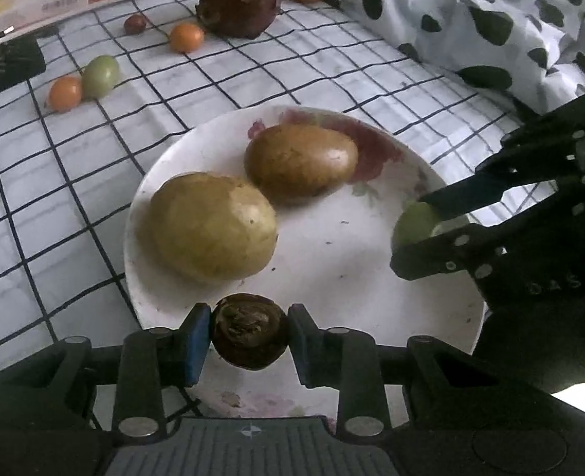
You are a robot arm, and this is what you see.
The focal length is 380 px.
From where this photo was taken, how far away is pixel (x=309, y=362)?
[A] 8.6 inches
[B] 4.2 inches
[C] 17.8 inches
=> B
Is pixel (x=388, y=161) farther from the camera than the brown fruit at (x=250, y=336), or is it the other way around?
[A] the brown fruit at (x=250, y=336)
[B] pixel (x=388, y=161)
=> B
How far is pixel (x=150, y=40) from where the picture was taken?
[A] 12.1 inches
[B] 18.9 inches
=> A
